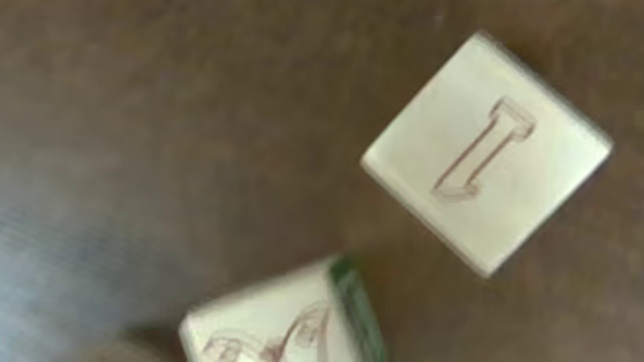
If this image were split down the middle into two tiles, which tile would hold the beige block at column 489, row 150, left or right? right
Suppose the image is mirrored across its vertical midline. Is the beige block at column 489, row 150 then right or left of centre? left
